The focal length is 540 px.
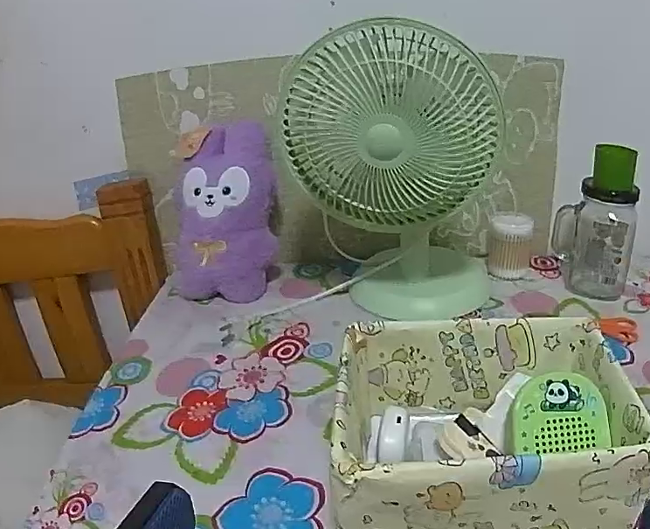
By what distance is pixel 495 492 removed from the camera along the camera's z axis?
10.37 inches

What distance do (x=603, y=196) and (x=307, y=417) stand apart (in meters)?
0.404

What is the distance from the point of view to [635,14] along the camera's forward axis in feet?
1.908

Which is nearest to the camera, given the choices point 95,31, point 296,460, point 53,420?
point 296,460

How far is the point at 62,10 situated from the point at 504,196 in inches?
26.52

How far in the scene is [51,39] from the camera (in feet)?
2.105

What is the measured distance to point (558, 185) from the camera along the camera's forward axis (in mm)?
692

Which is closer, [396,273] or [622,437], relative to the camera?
[622,437]

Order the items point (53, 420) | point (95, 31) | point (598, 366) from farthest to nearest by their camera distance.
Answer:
point (95, 31), point (53, 420), point (598, 366)

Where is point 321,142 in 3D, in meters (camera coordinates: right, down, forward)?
(-0.005, -0.113, 0.493)

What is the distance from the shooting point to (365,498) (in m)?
0.270

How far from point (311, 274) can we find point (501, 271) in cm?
25.0

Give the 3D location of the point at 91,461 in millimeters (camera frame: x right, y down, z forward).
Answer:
(-213, 164, 422)

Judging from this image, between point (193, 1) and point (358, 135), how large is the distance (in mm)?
340

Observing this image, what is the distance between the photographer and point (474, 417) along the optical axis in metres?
0.356

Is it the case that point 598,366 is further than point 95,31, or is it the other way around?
point 95,31

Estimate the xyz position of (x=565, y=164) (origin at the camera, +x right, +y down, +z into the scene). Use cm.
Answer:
(32.5, -14.5, 68.0)

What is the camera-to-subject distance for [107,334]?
82.0 centimetres

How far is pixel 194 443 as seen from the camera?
437 millimetres

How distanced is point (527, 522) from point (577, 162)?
0.549 meters

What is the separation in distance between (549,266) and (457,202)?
0.835ft

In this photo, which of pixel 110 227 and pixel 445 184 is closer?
pixel 445 184

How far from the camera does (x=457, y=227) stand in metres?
0.727
